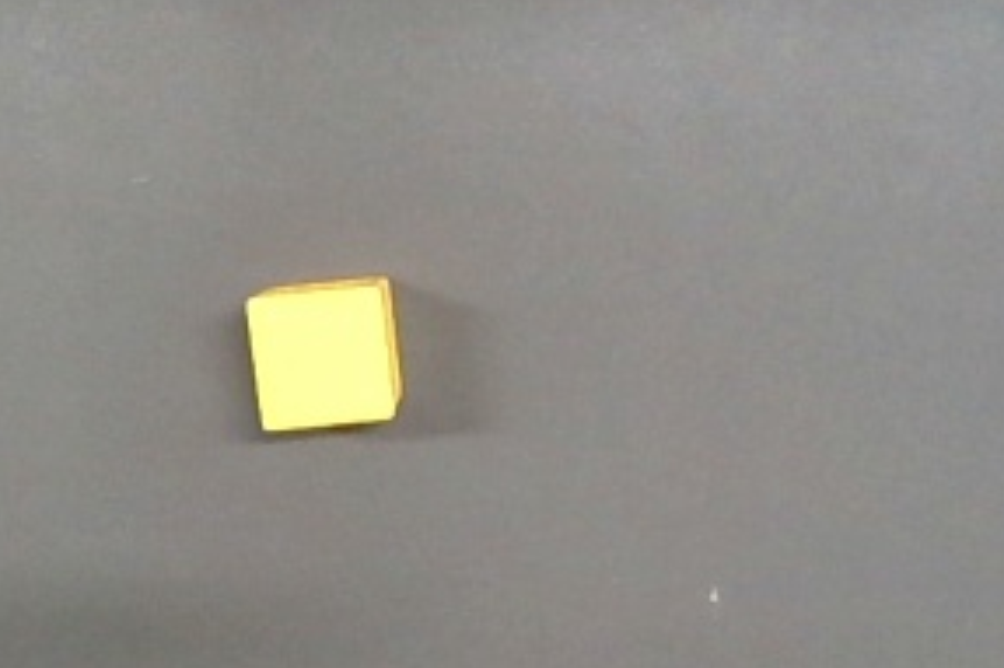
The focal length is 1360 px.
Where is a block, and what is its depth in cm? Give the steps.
Pixel: (323, 337)
Edge pixels: (252, 363), (398, 347)
Apparent size = √((398 − 252)² + (363 − 347)²) = 147 px
Real size ≈ 5.4 cm
Depth = focal length × real size / apparent size = 1360 × 5.4 / 147 = 50.0 cm
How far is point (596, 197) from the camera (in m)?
0.534
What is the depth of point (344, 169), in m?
0.532
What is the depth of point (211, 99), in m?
0.528
